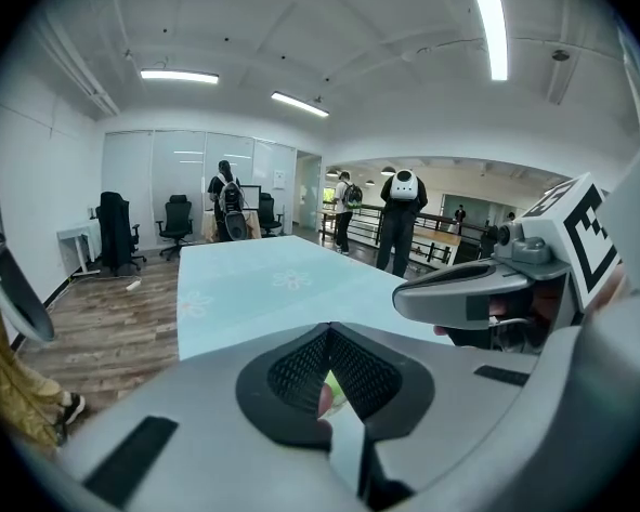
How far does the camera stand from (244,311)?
429 mm

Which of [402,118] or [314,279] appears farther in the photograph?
[402,118]

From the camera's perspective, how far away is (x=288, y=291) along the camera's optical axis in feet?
1.800

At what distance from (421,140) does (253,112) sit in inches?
147.95

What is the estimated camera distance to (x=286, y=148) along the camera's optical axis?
3720 mm

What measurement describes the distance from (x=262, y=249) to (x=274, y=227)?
2.684m

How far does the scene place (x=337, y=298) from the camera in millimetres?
533

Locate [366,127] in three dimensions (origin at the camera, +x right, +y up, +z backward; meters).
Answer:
(1.157, 3.221, -3.314)

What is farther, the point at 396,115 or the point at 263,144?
the point at 263,144

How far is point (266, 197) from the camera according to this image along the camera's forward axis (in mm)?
3592

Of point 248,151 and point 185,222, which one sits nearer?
point 185,222

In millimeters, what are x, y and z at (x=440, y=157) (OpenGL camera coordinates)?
(2351, 1905, -2424)

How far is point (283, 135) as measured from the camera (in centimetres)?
352.3

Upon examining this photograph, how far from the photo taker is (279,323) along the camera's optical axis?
406 millimetres

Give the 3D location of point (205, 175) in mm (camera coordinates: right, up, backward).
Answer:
(-2366, 1610, -2736)

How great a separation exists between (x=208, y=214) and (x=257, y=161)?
1863 millimetres

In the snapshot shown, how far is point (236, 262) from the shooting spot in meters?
0.715

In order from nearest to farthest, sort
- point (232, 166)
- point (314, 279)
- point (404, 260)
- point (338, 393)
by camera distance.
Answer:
point (338, 393)
point (314, 279)
point (404, 260)
point (232, 166)

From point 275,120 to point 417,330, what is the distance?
15.593 feet

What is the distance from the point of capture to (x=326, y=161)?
180.71 inches

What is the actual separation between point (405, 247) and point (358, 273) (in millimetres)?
1426

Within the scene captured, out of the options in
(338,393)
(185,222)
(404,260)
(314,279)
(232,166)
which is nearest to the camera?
(338,393)

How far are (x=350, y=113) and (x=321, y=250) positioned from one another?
4.640 meters
